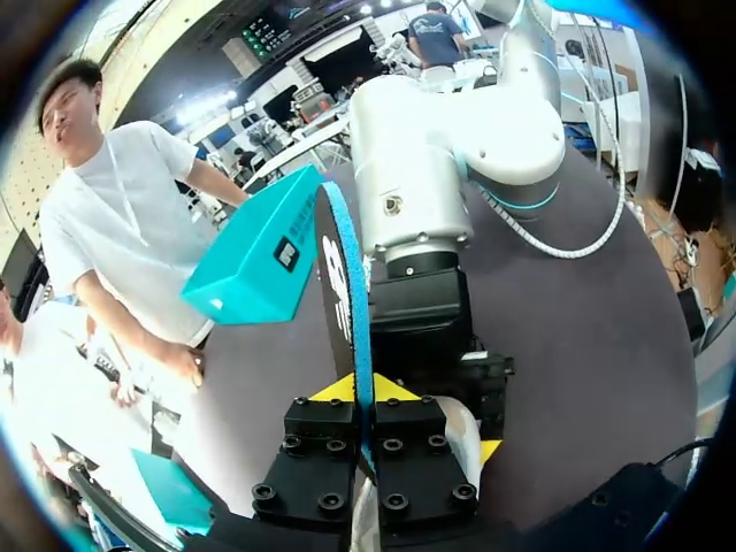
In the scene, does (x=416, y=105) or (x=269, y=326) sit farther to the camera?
(x=269, y=326)

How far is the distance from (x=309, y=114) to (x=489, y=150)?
616.7cm

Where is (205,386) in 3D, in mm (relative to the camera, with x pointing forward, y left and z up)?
(438, 374, -245)

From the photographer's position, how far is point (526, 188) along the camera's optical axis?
179mm

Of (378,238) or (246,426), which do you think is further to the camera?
(246,426)

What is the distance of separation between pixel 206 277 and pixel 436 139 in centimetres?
62.1

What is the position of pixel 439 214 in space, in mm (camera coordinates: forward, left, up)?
(162, -52, 47)

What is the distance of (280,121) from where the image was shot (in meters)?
5.47

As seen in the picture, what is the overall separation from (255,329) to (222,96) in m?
7.81

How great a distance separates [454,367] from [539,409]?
0.13m

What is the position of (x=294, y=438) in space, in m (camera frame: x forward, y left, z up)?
(0.068, 0.024, -0.053)

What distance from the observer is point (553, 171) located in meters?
0.14

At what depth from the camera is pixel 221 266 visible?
595 millimetres

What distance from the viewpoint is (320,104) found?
4.50 metres

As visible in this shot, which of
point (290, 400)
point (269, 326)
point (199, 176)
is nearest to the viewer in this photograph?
point (290, 400)

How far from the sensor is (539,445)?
15.2cm

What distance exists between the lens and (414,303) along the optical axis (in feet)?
0.54

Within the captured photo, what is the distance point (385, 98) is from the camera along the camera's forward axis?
17.5 centimetres

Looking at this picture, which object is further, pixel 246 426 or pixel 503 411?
pixel 246 426

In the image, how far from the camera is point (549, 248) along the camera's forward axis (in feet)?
0.80

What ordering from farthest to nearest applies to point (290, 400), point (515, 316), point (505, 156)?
point (290, 400) → point (515, 316) → point (505, 156)

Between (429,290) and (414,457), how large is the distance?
0.381 ft

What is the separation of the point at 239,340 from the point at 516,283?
1.743ft
